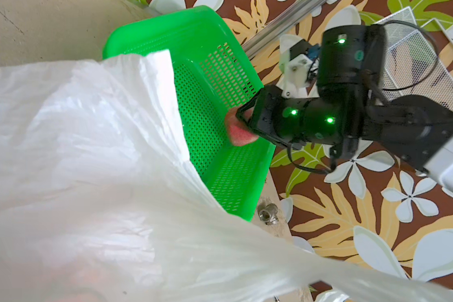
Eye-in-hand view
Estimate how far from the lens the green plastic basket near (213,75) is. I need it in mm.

580 millimetres.

